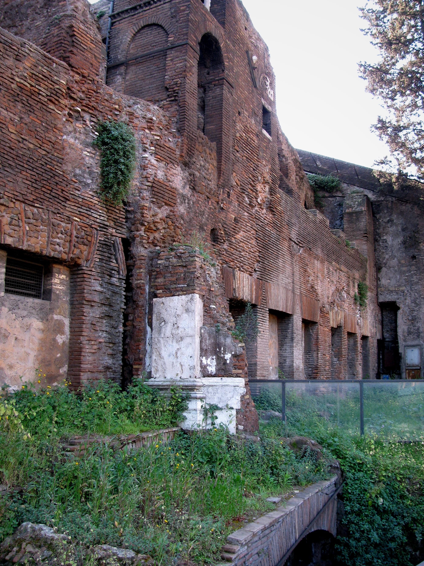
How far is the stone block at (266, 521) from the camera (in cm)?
492.2
